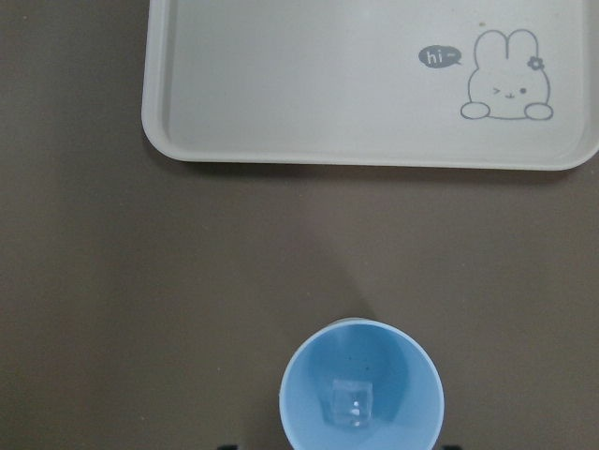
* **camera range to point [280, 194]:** 29.9 cm
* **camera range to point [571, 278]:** 27.9 cm
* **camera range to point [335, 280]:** 29.1 cm
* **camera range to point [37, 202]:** 31.3 cm
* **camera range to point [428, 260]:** 28.7 cm
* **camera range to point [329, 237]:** 29.4 cm
